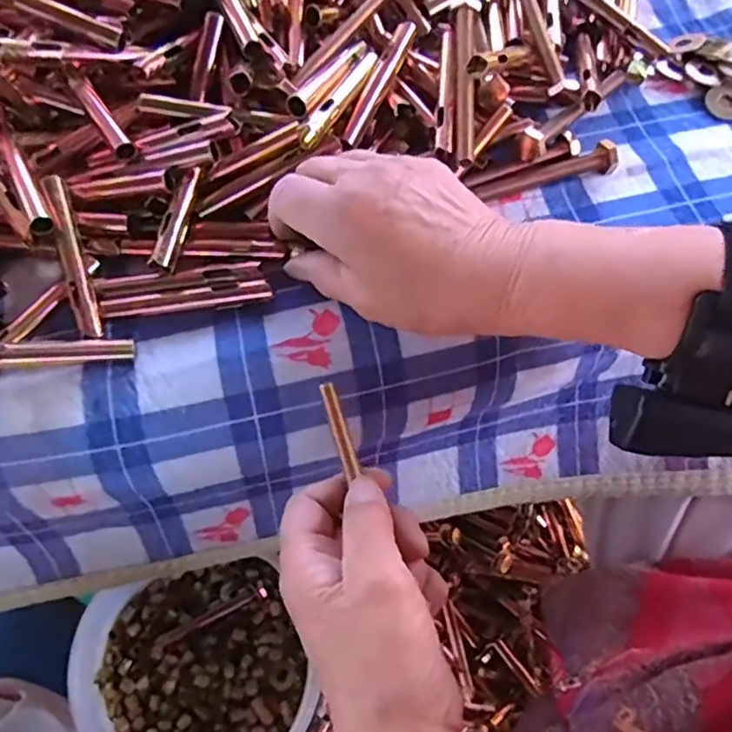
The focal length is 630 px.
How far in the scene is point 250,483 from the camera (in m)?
0.35

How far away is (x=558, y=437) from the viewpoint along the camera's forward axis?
395 millimetres

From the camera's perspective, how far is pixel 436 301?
27.3 cm

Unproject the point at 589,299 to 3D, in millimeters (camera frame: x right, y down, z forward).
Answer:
(92, -27, 259)

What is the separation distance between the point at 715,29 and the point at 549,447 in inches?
11.64

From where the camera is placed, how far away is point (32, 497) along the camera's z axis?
30.3cm

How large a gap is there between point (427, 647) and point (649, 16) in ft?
1.38

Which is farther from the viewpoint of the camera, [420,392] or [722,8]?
[722,8]

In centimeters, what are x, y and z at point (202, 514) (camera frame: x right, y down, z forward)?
(-9.3, 8.4, 35.9)

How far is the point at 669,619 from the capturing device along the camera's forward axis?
1.130 ft

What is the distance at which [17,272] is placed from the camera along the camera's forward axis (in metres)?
0.33

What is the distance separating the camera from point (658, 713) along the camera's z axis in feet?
0.82

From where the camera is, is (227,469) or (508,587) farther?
(508,587)

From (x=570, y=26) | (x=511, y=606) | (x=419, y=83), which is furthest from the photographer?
(x=511, y=606)

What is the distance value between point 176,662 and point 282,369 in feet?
1.35

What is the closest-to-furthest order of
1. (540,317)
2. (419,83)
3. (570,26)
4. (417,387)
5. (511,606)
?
(540,317) < (417,387) < (419,83) < (570,26) < (511,606)

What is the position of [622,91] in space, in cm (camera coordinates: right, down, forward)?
(15.9, -17.0, 39.0)

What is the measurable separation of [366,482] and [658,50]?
316mm

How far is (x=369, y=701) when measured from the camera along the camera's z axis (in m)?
0.22

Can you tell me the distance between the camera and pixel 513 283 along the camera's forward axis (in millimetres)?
264

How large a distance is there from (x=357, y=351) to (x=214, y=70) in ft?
0.59

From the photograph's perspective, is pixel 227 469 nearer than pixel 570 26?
Yes

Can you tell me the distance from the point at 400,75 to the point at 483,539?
44.6cm
